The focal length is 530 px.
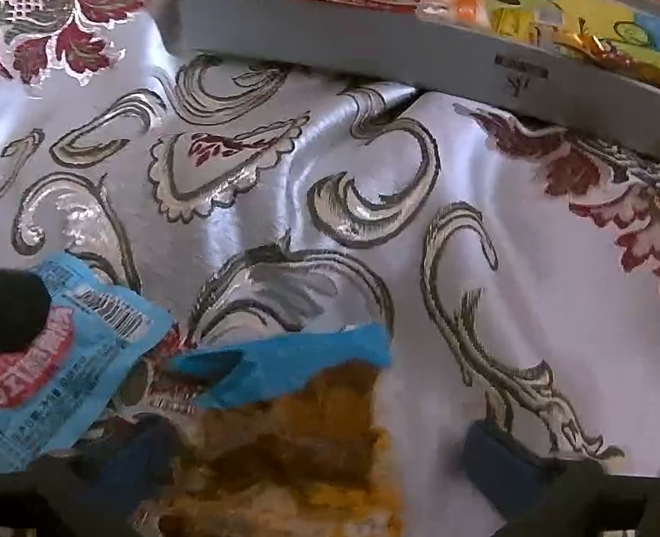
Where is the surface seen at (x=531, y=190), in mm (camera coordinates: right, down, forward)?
(76, -30, 191)

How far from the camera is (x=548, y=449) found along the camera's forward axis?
14.6 cm

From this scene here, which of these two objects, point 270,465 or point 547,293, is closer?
point 270,465

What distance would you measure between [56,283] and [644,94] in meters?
0.247

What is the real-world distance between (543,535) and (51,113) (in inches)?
10.35

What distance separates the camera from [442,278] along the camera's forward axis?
6.64 inches

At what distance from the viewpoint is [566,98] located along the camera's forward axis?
0.691 feet

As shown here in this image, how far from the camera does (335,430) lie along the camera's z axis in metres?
0.141

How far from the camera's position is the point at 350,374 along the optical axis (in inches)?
5.93

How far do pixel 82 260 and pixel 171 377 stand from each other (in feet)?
0.190

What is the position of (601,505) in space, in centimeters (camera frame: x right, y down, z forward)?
(4.3, 3.7, 7.1)

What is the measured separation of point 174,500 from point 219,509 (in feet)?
0.043

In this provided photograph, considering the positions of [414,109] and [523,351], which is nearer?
[523,351]

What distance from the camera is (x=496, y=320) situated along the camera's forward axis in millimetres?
163

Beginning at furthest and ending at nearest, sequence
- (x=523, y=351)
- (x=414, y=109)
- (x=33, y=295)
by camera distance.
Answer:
(x=414, y=109), (x=523, y=351), (x=33, y=295)

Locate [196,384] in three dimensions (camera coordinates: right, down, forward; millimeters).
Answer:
(-41, 35, 157)

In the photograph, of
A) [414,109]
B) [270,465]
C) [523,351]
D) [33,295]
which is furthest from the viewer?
[414,109]

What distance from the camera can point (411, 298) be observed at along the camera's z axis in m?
0.168

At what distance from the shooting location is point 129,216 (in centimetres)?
18.2

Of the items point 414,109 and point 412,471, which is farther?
point 414,109

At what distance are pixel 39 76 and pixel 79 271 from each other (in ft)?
0.448

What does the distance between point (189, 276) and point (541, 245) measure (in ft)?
0.395

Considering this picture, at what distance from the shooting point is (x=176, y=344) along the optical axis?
0.543 ft
